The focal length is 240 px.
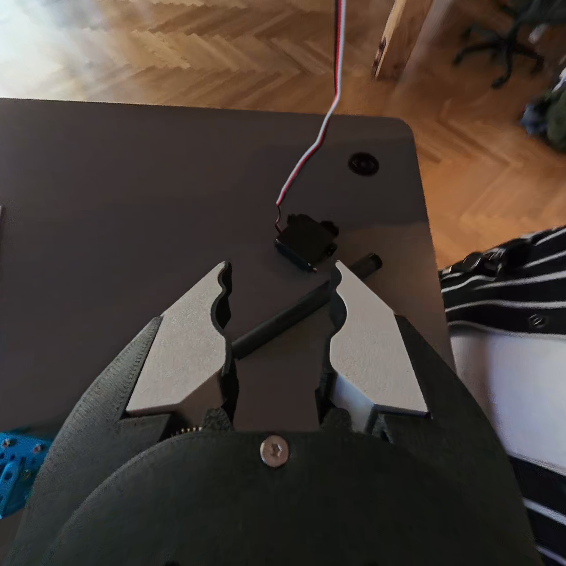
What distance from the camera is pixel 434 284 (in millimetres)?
229

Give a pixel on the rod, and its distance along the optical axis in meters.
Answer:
(284, 320), 0.200 meters

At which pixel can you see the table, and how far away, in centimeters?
(120, 214), 24.3 centimeters

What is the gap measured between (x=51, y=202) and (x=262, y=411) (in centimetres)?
29.3

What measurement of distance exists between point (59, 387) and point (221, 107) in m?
2.08

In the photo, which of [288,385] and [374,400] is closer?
[374,400]

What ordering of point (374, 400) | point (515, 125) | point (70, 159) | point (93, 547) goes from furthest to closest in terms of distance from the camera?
point (515, 125) > point (70, 159) > point (374, 400) > point (93, 547)

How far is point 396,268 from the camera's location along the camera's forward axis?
234 mm

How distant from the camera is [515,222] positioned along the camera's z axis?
150.8cm

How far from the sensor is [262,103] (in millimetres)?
1775

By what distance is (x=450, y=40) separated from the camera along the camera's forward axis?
6.961ft

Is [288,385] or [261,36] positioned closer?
[288,385]

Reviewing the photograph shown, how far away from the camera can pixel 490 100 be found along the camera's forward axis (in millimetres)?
1881

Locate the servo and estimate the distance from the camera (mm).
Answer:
(305, 242), 219 mm

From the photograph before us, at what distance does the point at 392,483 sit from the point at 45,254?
1.030 feet

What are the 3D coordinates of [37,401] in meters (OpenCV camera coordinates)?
(-0.195, 0.094, 0.188)

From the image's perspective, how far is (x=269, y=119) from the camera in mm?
291

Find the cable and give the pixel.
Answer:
(308, 153)

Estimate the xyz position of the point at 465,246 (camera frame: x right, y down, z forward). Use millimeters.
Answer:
(1084, -216, 1435)

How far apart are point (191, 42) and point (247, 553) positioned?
2901 mm

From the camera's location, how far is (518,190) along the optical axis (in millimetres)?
1596
